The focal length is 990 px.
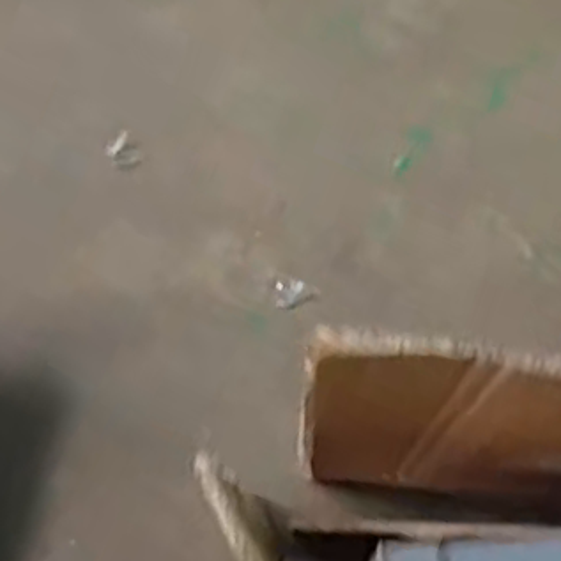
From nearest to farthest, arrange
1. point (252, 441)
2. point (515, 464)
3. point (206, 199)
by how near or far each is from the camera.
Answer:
point (515, 464) < point (252, 441) < point (206, 199)

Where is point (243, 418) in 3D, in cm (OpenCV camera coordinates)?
(-3.9, 14.7, 106.9)

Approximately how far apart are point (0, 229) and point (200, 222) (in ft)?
0.90

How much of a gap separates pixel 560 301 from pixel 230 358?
0.37 m

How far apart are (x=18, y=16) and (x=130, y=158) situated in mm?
290

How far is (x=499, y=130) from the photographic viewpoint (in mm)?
1229

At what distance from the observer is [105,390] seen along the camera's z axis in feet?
3.65

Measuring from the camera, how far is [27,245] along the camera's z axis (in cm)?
128.5

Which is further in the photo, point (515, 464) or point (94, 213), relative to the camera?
point (94, 213)

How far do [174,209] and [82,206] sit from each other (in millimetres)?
105

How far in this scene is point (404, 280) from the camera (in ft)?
3.70

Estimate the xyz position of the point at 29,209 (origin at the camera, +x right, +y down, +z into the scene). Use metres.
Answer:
(-0.318, -0.091, 1.282)

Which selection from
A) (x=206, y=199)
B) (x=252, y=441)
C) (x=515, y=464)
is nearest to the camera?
(x=515, y=464)

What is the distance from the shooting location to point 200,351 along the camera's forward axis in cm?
110.6

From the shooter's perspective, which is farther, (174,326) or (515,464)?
(174,326)

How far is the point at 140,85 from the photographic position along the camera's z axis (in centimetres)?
135.1

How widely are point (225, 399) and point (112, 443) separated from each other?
0.419 ft

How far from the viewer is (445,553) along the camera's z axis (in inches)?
12.95

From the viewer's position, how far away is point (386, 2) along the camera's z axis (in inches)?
49.39

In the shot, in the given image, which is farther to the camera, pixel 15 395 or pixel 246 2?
pixel 246 2

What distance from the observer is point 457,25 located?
1271 millimetres

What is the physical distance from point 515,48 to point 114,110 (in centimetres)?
54.0

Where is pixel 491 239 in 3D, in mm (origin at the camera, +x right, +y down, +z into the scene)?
(247, -48, 1150)
